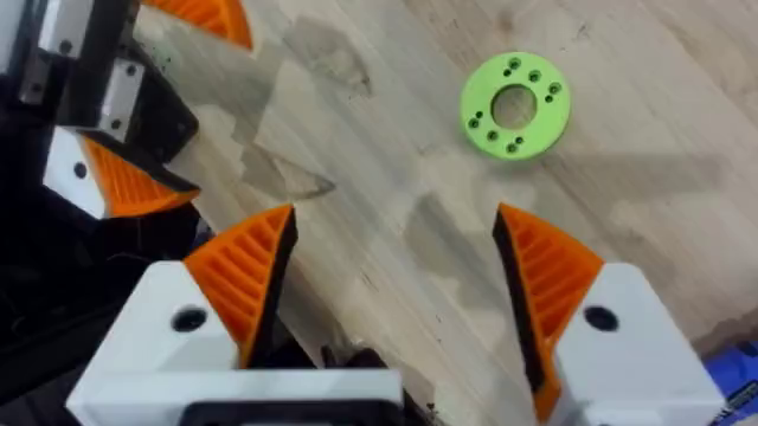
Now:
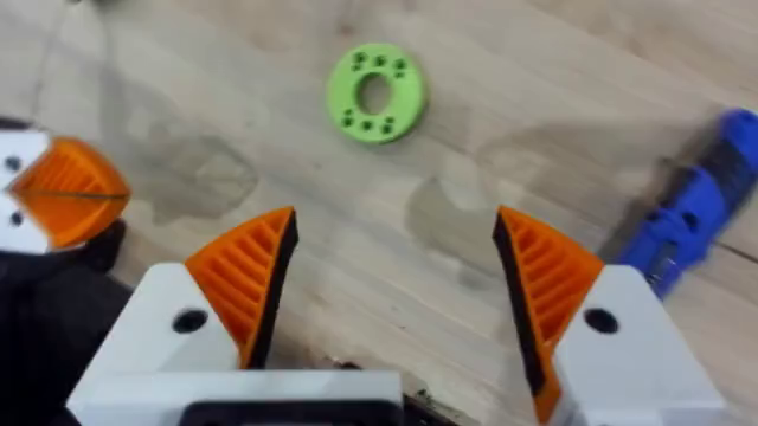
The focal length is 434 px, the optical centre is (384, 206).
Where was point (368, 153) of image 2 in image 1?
[482, 164]
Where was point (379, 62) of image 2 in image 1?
[531, 76]
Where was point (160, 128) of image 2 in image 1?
[270, 50]
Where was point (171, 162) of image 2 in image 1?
[268, 89]
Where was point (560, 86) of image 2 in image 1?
[709, 175]
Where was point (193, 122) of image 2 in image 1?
[307, 58]
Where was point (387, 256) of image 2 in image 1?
[454, 268]
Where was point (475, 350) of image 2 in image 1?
[503, 389]
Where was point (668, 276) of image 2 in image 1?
[741, 406]
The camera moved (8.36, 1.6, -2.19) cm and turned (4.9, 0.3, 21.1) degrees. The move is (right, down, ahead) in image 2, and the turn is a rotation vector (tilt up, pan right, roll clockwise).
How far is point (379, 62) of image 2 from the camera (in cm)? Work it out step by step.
In image 1: (531, 76)
Lens distortion: small
With the camera's turn undone = (531, 76) rotated by (-4.9, -0.3, -21.1) degrees = (476, 73)
Disparity in x = 476 - 379 = 97 px
Pixels from centre = 476 - 384 = 92 px
Depth = (focal length · move right - pixels from centre · move ahead) / disparity = (434 · 8.36 - 92 · (-2.19)) / 97 = (3628.24 - (-201.48)) / 97 = 3829.72 / 97 = 39.5 cm
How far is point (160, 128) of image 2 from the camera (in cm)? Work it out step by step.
In image 1: (270, 50)
Lens distortion: small
With the camera's turn undone = (270, 50) rotated by (-4.9, -0.3, -21.1) degrees = (229, 140)
Disparity in x = 229 - 160 = 69 px
Pixels from centre = 229 - 384 = -155 px
Depth = (focal length · move right - pixels from centre · move ahead) / disparity = (434 · 8.36 - (-155) · (-2.19)) / 69 = (3628.24 - 339.45) / 69 = 3288.79 / 69 = 47.7 cm
